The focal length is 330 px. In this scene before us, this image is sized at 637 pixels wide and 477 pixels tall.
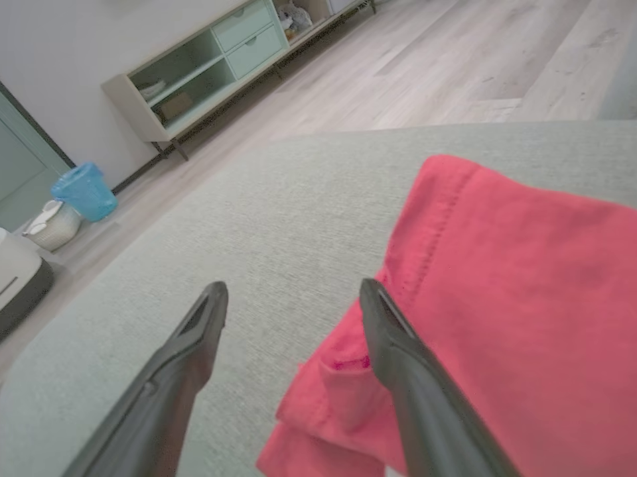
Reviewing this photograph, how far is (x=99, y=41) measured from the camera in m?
1.64

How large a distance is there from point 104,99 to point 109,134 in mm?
176

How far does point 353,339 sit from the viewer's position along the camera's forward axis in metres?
0.11

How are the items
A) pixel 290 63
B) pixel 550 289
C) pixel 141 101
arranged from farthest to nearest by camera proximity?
pixel 290 63 → pixel 141 101 → pixel 550 289

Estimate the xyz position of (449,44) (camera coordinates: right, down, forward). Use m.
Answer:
(0.567, -0.847, 1.526)

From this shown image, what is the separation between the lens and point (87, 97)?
65.00 inches

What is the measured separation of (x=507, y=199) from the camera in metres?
0.11

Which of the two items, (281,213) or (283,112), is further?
(283,112)

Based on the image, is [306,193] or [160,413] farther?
[306,193]

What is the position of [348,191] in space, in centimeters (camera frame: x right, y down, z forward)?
(2.4, -3.8, 27.3)

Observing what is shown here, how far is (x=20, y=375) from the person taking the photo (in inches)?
11.02

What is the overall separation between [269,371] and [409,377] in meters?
0.12

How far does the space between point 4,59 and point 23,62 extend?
0.07 metres

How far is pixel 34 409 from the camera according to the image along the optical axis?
231mm

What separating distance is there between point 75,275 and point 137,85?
1058 millimetres

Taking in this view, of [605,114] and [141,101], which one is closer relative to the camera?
[605,114]

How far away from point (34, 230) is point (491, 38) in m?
2.26

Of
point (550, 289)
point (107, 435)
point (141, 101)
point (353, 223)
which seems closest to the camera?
point (107, 435)

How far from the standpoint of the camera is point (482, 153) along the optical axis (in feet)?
0.83

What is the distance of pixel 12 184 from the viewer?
160.5 centimetres

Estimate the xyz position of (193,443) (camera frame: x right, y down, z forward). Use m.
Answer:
(-0.064, 0.105, 0.154)

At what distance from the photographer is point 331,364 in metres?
0.10

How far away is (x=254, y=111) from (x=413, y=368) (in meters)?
2.08
